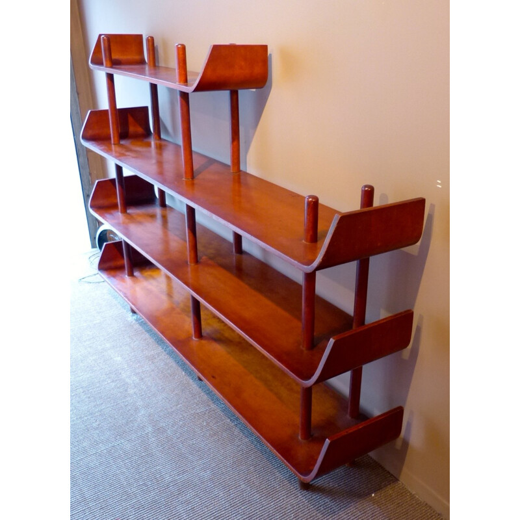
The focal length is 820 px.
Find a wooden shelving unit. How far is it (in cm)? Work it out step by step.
Location: (228, 281)
Edge pixels: (101, 38), (361, 454)
Apparent size = √((361 − 101)² + (454 − 38)²) = 491 px
Actual size ≈ 162.4 cm
Depth = focal length × actual size / apparent size = 820 × 162.4 / 491 = 271.2 cm
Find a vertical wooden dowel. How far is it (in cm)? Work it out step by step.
Location: (307, 314)
Edge pixels: (305, 439), (311, 195)
Apparent size = √((311 − 305)² + (439 − 195)²) = 244 px
Actual size ≈ 70.5 cm
Depth = focal length × actual size / apparent size = 820 × 70.5 / 244 = 236.9 cm
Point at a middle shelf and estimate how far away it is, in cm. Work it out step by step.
Location: (246, 290)
Edge pixels: (93, 196), (371, 360)
Apparent size = √((371 − 93)² + (360 − 196)²) = 323 px
Actual size ≈ 107.9 cm
Depth = focal length × actual size / apparent size = 820 × 107.9 / 323 = 273.9 cm
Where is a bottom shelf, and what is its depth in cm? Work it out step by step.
Location: (249, 377)
Edge pixels: (101, 260), (355, 457)
Apparent size = √((355 − 101)² + (457 − 260)²) = 321 px
Actual size ≈ 109.5 cm
Depth = focal length × actual size / apparent size = 820 × 109.5 / 321 = 279.7 cm
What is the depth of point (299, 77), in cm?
253.9
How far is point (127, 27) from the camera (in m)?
3.496
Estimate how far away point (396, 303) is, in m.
2.437
